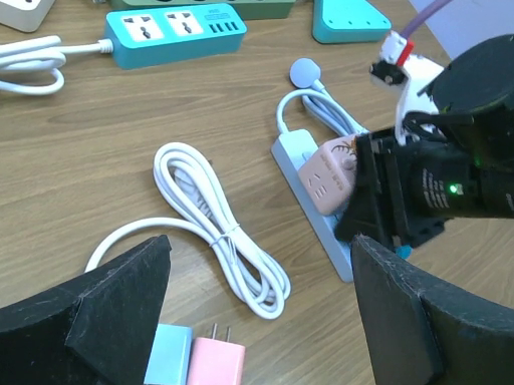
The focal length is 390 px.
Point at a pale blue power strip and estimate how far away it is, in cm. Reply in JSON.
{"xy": [156, 36], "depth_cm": 40.7}
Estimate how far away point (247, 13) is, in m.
0.52
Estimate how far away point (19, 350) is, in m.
0.06
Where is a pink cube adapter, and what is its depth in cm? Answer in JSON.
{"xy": [216, 367], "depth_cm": 29.5}
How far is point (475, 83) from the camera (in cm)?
21.0
